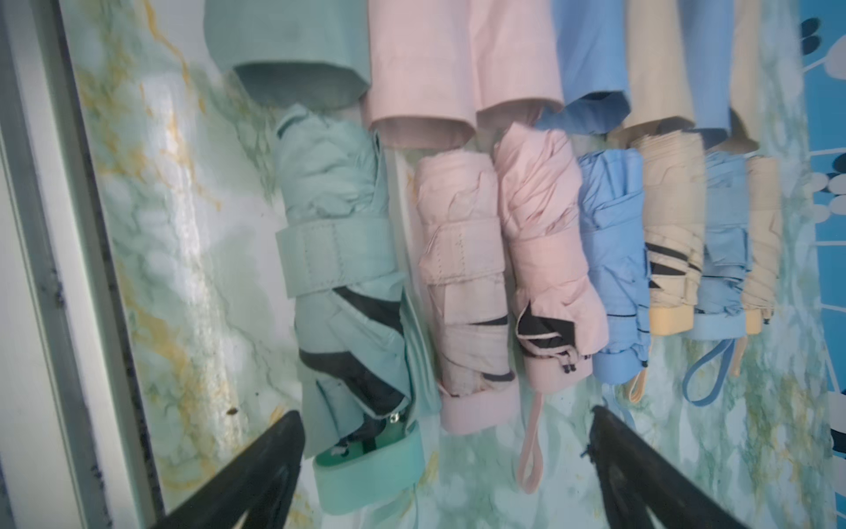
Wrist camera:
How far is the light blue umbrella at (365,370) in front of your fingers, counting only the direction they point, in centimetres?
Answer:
4 cm.
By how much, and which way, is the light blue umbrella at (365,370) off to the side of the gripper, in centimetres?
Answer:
3 cm left.
